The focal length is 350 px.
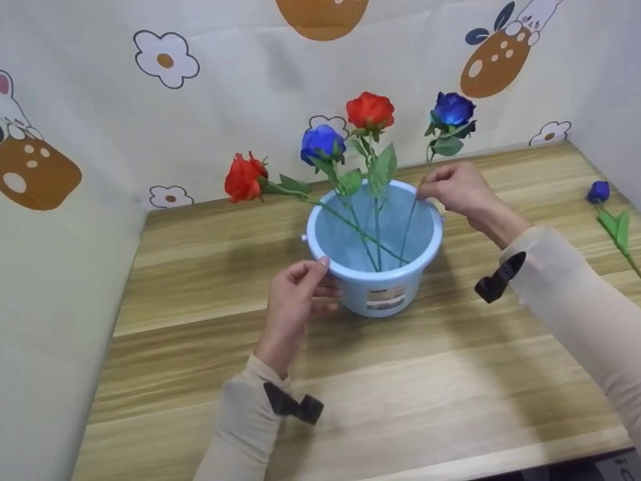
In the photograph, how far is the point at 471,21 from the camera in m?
0.520

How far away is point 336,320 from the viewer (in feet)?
1.919

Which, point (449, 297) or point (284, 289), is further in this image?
point (449, 297)

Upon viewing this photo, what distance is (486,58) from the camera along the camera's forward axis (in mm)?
581

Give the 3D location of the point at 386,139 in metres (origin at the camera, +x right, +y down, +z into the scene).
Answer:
(0.132, -0.202, 0.689)

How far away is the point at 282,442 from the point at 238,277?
0.297 metres

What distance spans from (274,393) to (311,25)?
501 millimetres

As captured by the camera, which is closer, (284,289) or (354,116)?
(284,289)

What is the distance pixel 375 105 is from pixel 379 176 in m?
0.113

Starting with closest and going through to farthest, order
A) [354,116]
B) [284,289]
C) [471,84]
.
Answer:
[284,289]
[354,116]
[471,84]

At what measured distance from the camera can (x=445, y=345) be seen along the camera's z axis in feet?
1.745

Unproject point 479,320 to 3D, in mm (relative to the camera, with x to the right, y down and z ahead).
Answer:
(257, 129, 546)

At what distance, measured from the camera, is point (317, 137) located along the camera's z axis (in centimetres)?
55.2

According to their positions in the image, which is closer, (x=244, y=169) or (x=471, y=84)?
(x=244, y=169)

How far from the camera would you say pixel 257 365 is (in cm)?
41.1

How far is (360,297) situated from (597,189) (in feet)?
1.742

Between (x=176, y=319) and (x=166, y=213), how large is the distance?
27.8 centimetres

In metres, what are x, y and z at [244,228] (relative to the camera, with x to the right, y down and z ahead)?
(-0.158, -0.025, 0.745)

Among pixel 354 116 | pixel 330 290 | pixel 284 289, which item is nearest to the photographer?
pixel 284 289

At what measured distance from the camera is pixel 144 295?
2.231ft

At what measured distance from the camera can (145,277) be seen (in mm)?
703

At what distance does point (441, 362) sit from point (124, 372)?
500 millimetres

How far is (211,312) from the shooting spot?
0.634 meters
